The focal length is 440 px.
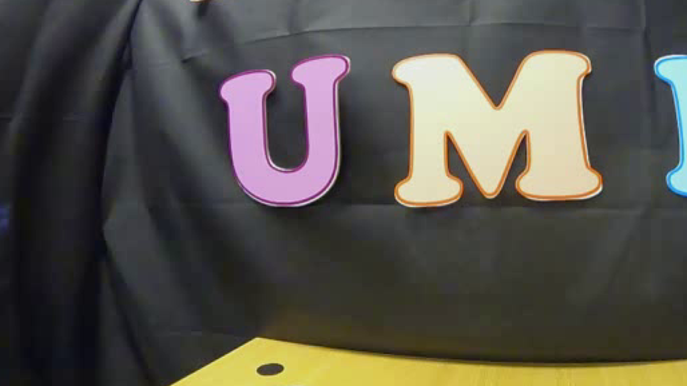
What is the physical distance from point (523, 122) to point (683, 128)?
0.989 feet

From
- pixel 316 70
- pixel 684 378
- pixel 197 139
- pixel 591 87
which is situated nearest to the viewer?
pixel 684 378

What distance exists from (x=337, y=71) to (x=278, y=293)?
0.516m

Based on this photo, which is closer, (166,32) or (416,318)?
(416,318)

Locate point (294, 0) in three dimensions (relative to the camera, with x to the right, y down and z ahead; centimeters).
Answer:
(-14.6, -49.8, 89.7)

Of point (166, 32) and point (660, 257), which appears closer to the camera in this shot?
point (660, 257)

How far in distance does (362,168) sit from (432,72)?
0.787 feet

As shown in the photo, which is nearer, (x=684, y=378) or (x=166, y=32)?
(x=684, y=378)

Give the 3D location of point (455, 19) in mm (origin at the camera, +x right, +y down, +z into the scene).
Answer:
(193, -397, 767)

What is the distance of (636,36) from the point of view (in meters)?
0.631

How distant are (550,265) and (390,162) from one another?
35.1 centimetres

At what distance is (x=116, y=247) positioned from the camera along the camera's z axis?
1062 millimetres

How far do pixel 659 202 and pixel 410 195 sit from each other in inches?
17.43

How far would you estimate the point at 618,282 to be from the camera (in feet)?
1.965

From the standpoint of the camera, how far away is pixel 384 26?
81.5 cm

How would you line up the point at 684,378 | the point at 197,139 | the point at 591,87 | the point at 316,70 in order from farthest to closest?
the point at 197,139
the point at 316,70
the point at 591,87
the point at 684,378

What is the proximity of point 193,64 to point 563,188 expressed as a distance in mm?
897

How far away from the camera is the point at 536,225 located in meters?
0.661

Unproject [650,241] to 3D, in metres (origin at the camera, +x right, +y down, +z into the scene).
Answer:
(0.512, 0.083, 0.580)

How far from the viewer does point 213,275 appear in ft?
3.165

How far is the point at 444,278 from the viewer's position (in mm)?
725

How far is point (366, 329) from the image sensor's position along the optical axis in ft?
2.641

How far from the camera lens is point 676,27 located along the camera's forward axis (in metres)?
0.594
